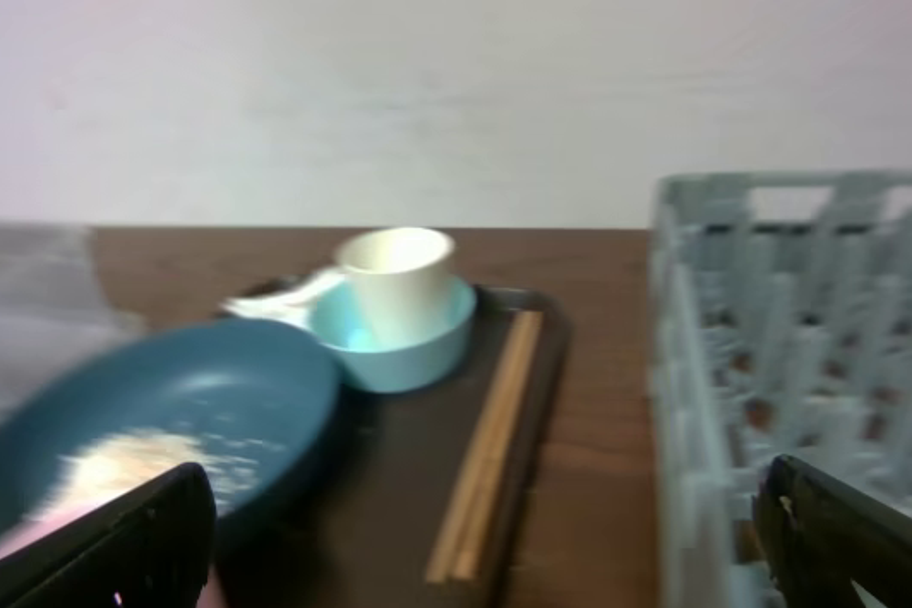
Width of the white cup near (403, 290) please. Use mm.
65 mm

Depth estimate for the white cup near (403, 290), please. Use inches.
14.0 in

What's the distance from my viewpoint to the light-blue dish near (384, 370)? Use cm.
36.5 cm

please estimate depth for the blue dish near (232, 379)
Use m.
0.390 m

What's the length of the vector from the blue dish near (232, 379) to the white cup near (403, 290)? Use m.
0.143 m

